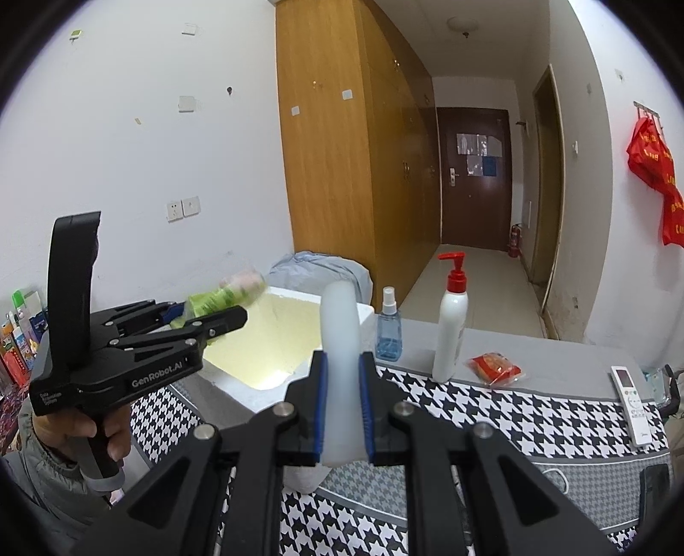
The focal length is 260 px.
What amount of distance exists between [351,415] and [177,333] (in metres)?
0.119

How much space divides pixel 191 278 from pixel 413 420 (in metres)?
1.297

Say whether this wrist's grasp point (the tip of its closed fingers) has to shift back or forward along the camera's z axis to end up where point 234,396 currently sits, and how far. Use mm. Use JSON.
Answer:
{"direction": "forward", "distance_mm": 48}

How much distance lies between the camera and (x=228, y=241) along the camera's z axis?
1283 mm

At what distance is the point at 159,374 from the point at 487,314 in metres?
2.173

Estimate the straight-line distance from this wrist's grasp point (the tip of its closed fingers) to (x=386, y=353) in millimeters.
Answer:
334

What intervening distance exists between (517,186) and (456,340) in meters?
3.654

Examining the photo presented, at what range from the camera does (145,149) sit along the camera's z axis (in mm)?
757

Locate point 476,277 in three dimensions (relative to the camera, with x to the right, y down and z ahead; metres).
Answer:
(1.423, -0.146, 2.531)

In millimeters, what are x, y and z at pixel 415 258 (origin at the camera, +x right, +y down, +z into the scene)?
(694, -308, 2411)

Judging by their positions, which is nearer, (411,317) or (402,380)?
(402,380)

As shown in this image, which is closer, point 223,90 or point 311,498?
point 311,498

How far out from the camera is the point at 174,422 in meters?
0.321

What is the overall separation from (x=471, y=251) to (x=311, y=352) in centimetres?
352.2

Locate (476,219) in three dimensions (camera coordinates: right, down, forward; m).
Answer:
(1.919, -1.030, 3.311)

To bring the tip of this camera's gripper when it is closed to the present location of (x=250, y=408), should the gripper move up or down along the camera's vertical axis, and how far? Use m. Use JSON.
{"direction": "down", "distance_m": 0.047}

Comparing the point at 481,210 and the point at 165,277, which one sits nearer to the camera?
the point at 165,277

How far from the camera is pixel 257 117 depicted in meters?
1.248

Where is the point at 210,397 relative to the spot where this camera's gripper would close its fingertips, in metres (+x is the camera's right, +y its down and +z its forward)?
(-0.124, 0.063, 0.079)

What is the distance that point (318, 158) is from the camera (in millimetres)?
1414

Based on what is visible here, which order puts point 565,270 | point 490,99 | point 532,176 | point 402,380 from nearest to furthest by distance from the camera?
point 402,380, point 565,270, point 532,176, point 490,99

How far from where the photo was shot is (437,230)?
3375 mm

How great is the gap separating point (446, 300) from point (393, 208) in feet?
4.872

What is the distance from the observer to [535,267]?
2.203 meters

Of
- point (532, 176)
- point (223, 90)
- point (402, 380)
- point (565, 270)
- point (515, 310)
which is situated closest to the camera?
point (402, 380)

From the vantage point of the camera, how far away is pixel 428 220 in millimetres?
2818

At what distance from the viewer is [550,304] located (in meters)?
1.576
